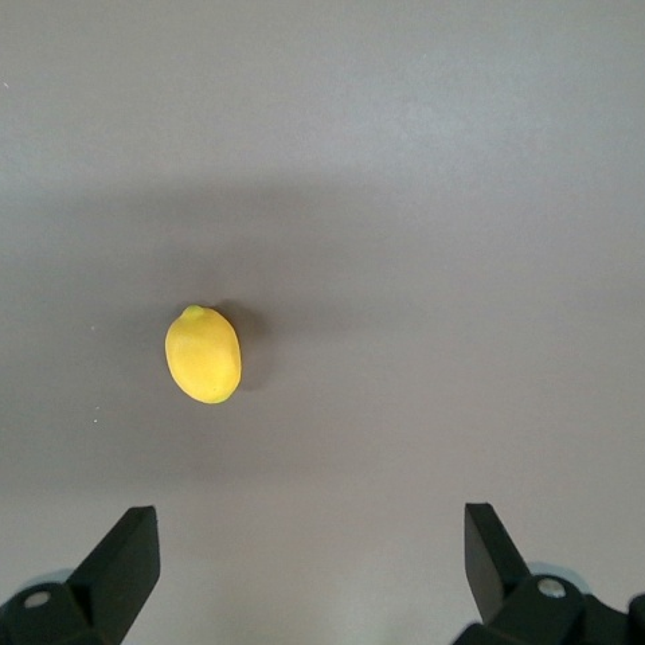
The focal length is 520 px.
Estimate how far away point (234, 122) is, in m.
0.439
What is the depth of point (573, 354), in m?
0.504
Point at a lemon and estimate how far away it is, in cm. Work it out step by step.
Location: (203, 355)
Edge pixels: (202, 308), (202, 402)
Span in pixels = 402 − 308 = 94 px
True span ≈ 8.5 cm
Depth = focal length × true span / span in pixels = 520 × 8.5 / 94 = 47.0 cm
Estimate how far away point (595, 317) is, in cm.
49.4
